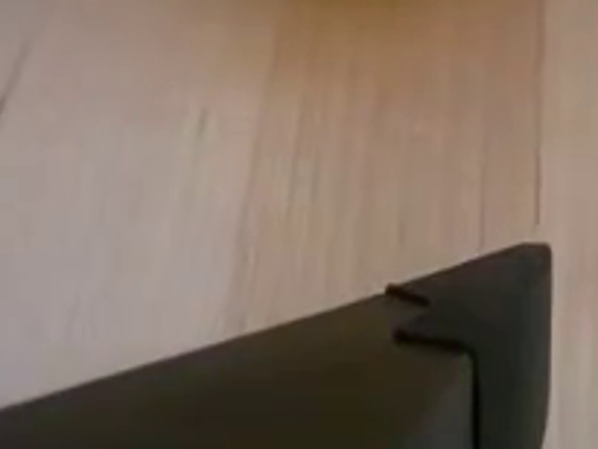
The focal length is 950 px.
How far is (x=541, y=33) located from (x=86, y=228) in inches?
3.44

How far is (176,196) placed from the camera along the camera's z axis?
165mm

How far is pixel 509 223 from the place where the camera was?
16.5 cm

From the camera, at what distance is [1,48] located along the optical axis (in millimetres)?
172

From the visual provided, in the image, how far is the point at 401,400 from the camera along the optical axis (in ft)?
0.170

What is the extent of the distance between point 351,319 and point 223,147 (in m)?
0.099

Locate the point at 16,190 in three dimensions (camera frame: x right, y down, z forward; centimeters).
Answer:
(-4.3, -0.6, 16.5)

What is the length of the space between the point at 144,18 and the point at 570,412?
100 millimetres

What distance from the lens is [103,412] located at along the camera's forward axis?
5.0cm

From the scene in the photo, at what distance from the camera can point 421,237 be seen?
0.534 feet

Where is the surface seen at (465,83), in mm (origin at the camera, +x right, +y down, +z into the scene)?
(30, -26, 173)

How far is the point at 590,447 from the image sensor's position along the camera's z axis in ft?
0.500

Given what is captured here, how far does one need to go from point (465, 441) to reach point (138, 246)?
0.359 feet

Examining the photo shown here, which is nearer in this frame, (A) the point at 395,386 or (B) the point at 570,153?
(A) the point at 395,386

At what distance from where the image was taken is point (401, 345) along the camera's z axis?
0.066m

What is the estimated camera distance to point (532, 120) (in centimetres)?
17.1

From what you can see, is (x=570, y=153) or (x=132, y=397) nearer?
(x=132, y=397)

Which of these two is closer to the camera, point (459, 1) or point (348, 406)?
point (348, 406)

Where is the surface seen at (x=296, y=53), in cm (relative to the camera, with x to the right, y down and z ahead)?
(0.0, -3.0, 17.3)

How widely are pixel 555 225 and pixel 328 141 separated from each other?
43 millimetres
